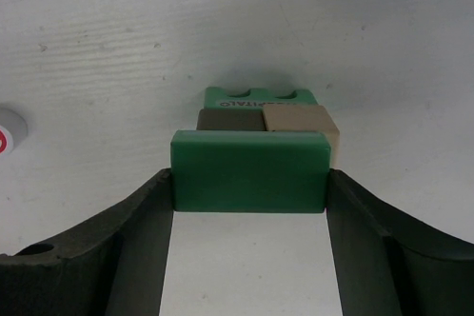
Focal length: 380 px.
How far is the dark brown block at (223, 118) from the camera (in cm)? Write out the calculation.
Actual span ≈ 2.8 cm
Endpoints: (198, 118), (264, 120)
Apparent span = √((264 - 198)² + (120 - 118)²) = 66 px
Depth = focal length × actual span / apparent span = 380 × 2.8 / 66 = 16.1 cm
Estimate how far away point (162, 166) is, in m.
0.221
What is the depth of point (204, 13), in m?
0.186
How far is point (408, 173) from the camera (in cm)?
24.0
